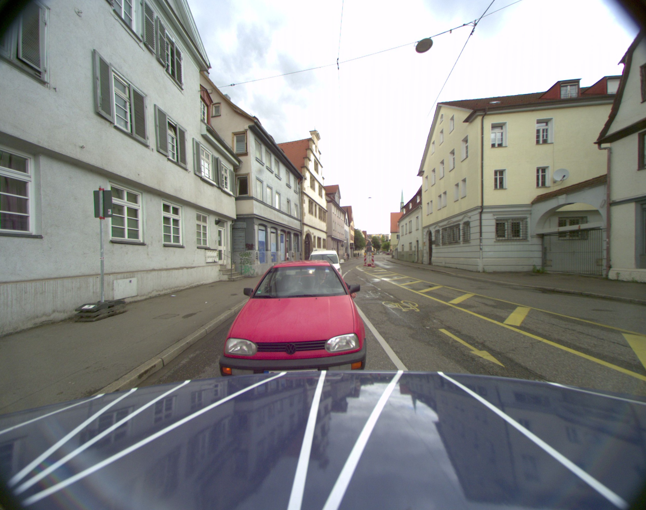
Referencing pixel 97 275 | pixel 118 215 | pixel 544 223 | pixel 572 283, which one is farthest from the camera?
pixel 544 223

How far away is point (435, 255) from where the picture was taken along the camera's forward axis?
23.7m

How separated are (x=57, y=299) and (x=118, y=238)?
219cm

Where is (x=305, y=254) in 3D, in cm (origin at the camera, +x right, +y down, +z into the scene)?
(-215, -34, 2579)

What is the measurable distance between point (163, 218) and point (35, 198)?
12.2ft

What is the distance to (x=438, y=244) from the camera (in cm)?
2318

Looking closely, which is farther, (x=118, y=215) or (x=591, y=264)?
(x=591, y=264)

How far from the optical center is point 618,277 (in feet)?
33.2

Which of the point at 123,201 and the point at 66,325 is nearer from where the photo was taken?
the point at 66,325

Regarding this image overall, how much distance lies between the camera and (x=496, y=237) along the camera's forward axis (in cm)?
1542

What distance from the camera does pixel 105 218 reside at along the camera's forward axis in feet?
16.8

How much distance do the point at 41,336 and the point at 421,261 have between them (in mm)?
29765

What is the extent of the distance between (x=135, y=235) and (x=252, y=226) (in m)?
7.32

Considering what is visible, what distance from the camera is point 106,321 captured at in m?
5.18

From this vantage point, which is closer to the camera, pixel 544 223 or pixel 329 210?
pixel 544 223

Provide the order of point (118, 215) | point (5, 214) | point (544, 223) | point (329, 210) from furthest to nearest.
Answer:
point (329, 210), point (544, 223), point (118, 215), point (5, 214)

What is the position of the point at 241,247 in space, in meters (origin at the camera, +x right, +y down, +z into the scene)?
(-5.27, -0.64, 14.41)

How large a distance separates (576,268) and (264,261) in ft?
67.8

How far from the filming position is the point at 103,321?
16.8 ft

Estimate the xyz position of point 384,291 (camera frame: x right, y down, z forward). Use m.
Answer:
(2.54, 1.44, 9.56)

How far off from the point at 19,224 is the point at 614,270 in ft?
66.6

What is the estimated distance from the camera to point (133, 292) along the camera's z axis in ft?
21.9

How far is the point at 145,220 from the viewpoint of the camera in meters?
7.35
